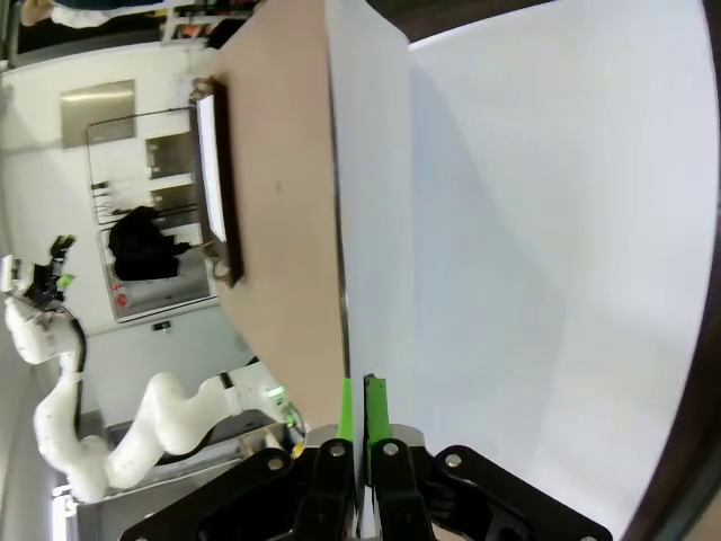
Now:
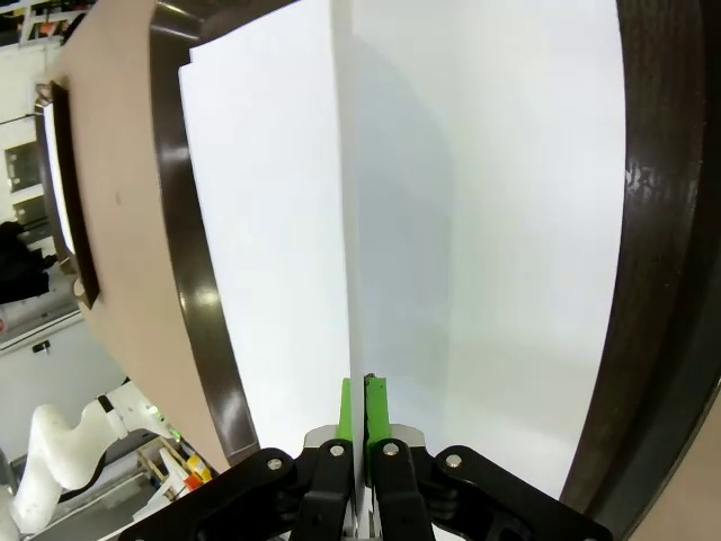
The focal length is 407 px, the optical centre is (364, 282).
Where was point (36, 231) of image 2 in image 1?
[172, 218]
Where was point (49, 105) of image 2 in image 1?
[204, 99]
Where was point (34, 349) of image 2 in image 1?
[154, 328]
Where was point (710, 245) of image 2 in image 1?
out of view
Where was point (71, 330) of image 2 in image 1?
[195, 315]
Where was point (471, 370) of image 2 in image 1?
[591, 349]
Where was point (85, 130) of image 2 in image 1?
[246, 125]
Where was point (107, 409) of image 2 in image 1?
[227, 386]
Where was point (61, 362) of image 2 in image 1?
[181, 342]
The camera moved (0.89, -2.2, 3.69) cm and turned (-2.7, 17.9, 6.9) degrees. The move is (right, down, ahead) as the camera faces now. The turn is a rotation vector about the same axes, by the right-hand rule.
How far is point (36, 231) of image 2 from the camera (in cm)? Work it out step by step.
Same point in image 1: (172, 218)
Lens distortion: too large to triangulate
Depth by eye: about 302.1 cm
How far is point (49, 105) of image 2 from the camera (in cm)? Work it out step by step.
Same point in image 1: (204, 99)
Lens distortion: too large to triangulate
Depth by eye: about 54.0 cm
